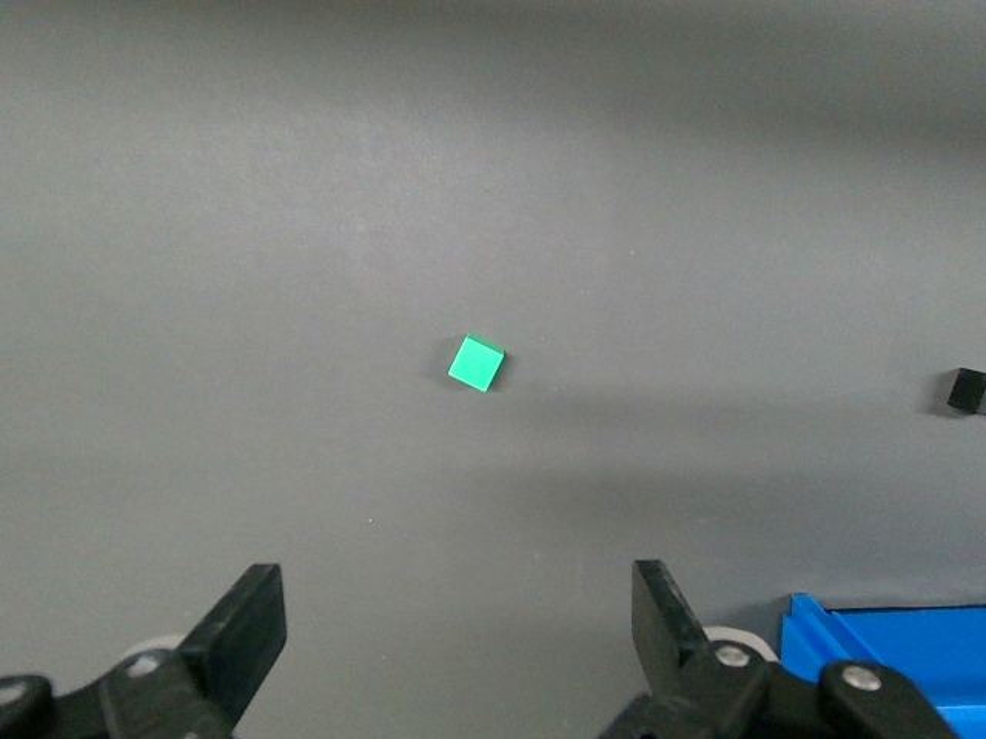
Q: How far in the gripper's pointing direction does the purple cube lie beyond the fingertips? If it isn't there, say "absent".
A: absent
